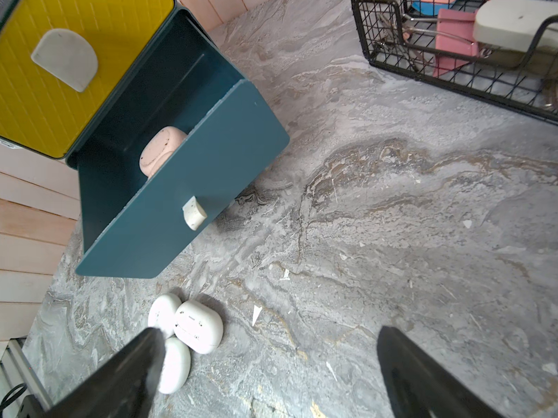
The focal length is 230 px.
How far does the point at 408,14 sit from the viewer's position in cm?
25.8

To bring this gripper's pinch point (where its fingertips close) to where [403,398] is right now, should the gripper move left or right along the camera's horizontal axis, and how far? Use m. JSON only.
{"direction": "right", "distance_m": 0.046}

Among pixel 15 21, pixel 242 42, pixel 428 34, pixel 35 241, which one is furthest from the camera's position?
pixel 35 241

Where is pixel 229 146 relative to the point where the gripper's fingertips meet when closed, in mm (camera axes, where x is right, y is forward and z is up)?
(-33, 70, 91)

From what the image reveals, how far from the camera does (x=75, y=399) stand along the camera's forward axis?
0.060 m

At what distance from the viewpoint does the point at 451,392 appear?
0.063 meters

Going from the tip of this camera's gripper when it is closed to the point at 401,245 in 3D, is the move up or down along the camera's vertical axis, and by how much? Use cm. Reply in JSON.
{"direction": "up", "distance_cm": 2.1}

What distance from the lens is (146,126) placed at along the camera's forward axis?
311mm

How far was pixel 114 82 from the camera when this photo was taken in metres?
0.209

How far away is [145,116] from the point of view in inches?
12.02

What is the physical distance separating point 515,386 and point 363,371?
3.46 inches

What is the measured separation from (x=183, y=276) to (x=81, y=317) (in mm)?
267

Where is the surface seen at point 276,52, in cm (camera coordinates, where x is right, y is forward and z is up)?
(-0.5, 36.8, 23.3)

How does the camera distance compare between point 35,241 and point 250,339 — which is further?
point 35,241

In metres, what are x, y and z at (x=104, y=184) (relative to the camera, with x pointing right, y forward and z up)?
(-0.194, 0.253, 0.025)

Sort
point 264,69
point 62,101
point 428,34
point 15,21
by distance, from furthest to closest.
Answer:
point 264,69
point 428,34
point 62,101
point 15,21

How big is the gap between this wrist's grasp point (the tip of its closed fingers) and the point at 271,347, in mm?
151

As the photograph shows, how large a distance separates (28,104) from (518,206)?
389 mm

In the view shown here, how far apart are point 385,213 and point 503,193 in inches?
3.14

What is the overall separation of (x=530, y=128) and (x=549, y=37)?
0.055m

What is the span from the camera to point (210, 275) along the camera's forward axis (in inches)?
11.59

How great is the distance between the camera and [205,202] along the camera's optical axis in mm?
190

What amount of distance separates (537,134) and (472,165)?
4.3 cm

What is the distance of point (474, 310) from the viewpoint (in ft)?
0.541

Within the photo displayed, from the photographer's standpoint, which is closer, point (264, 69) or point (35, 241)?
point (264, 69)

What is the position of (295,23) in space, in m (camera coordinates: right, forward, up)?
(0.026, 0.365, 0.273)

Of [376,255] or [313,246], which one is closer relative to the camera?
[376,255]
